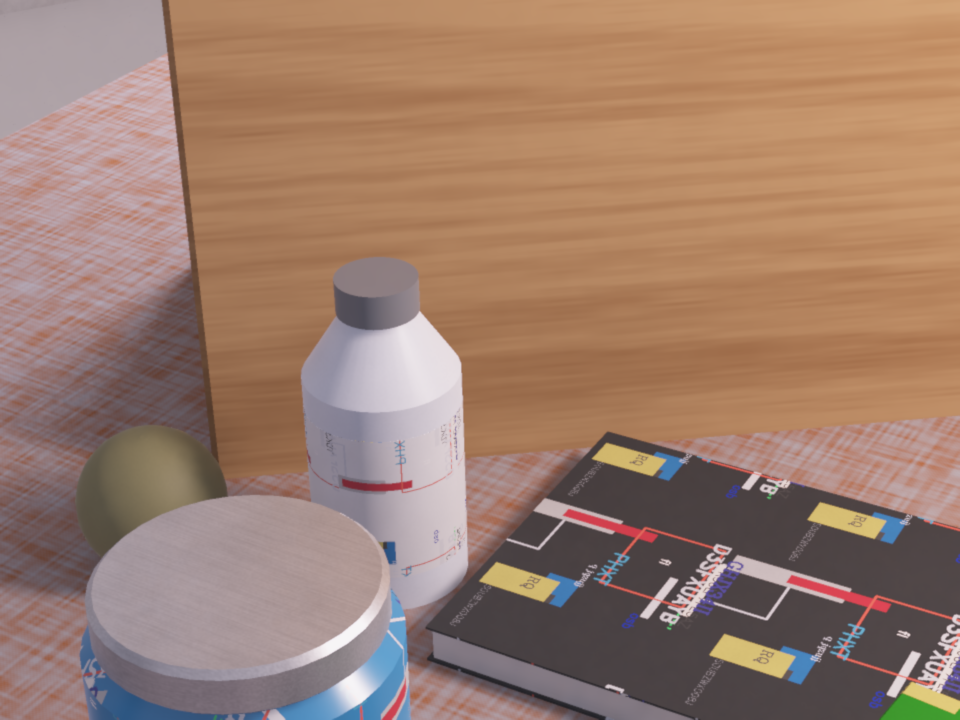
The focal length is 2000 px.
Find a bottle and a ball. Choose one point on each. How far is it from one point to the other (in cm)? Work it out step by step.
Bottle: at (390, 427), depth: about 69.9 cm
Ball: at (142, 481), depth: about 72.8 cm
Gap in the image plane: about 9.4 cm
Depth gap = 72.8 - 69.9 = 2.9 cm
Distance = sqrt(gap in the image plane^2 + depth gap^2) = sqrt(9.4^2 + 2.9^2) = 9.8 cm
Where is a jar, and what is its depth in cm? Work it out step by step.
Pixel: (245, 618)
Opposite edges: (85, 607), (401, 607)
Span in the image = 401 - 85 = 316 px
Actual span: about 8.7 cm
Depth = focal length * actual span / span in the image = 2000 * 8.7 / 316 = 55.1 cm
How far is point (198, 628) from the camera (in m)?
0.53
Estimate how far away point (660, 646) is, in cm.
69.4
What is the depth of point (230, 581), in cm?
54.2
